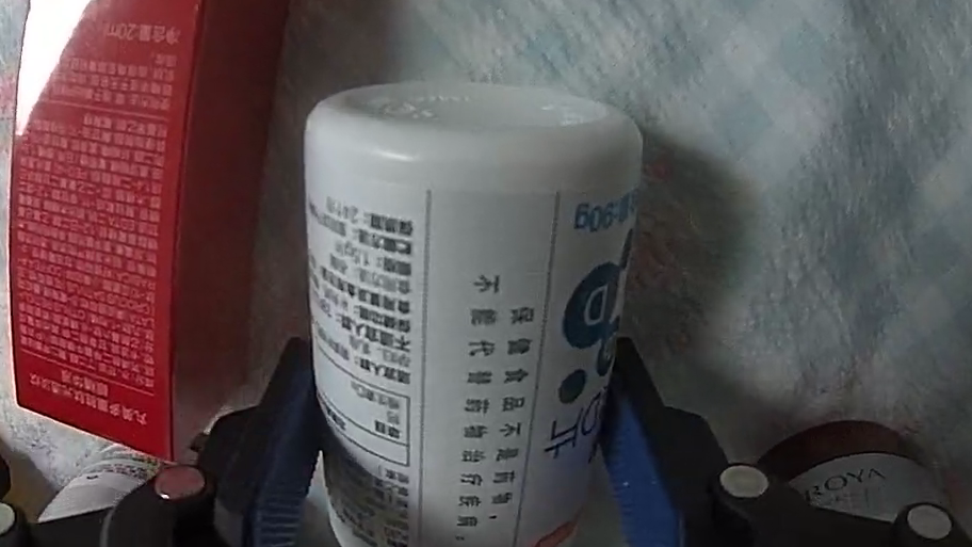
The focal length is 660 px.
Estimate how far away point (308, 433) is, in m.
0.100
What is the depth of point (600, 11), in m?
0.152
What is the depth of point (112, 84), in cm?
10.8
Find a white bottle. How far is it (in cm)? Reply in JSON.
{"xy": [468, 215], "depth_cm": 8.1}
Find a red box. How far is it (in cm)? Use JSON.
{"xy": [155, 9], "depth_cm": 10.5}
